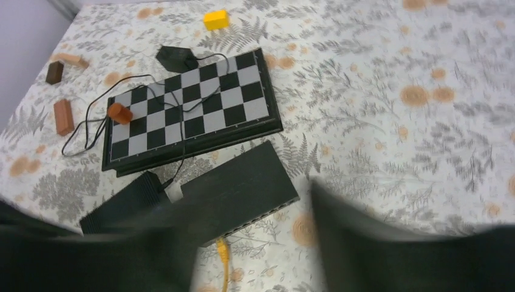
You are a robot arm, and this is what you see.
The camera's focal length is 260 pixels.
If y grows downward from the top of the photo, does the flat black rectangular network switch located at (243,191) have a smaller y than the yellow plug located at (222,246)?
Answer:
yes
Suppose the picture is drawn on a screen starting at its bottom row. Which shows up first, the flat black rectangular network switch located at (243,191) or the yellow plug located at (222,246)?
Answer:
the yellow plug
